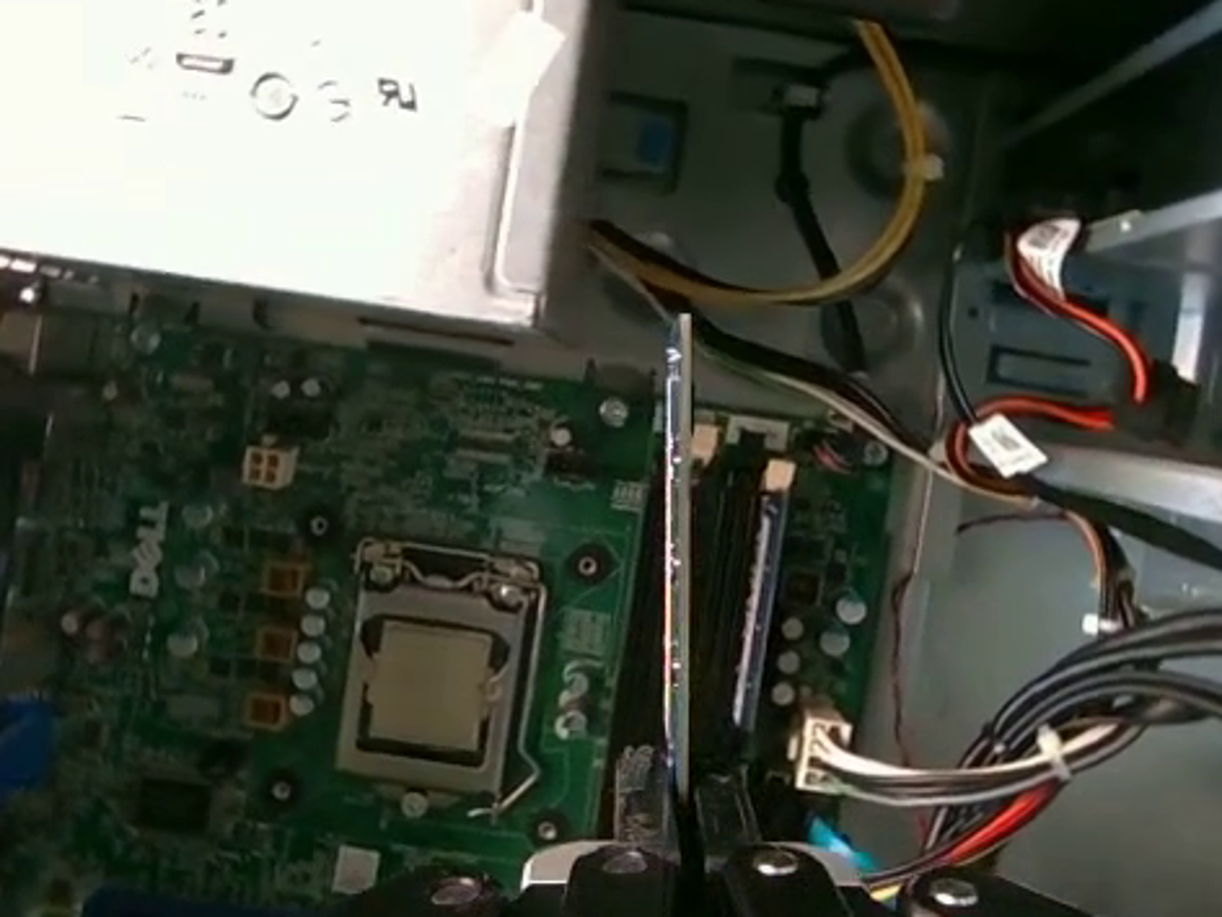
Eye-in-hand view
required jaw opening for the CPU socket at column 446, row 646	2 in
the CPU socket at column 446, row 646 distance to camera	11 in
